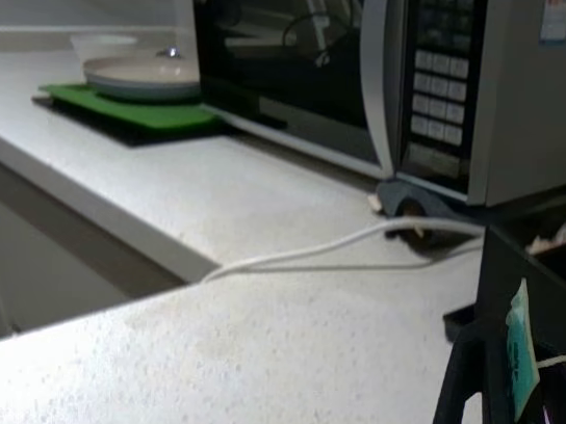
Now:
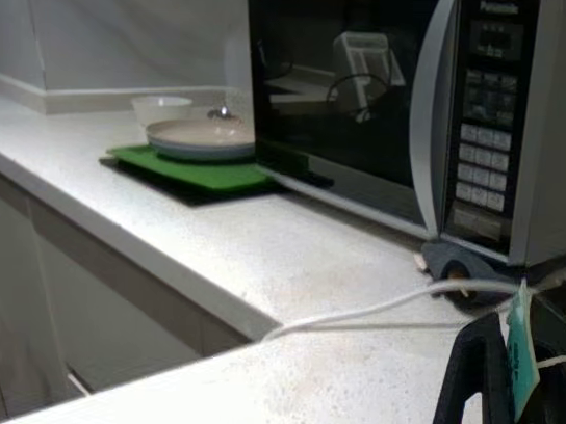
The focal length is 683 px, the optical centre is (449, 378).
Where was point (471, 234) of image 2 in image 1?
[428, 172]
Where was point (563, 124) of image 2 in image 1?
[524, 54]
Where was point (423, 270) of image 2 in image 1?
[378, 211]
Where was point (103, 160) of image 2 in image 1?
[37, 99]
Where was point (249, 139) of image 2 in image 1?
[194, 78]
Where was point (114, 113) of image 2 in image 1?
[53, 53]
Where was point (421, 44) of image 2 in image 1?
out of view
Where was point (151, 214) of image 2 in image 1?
[87, 155]
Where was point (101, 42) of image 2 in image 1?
out of view
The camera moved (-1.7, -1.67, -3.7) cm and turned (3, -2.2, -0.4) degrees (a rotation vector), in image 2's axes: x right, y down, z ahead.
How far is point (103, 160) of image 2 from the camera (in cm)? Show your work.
Same point in image 1: (37, 99)
Lens distortion: too large to triangulate
Estimated depth ≈ 105.9 cm
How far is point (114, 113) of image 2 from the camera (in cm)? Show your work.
Same point in image 1: (53, 53)
Lens distortion: too large to triangulate
Estimated depth ≈ 138.8 cm
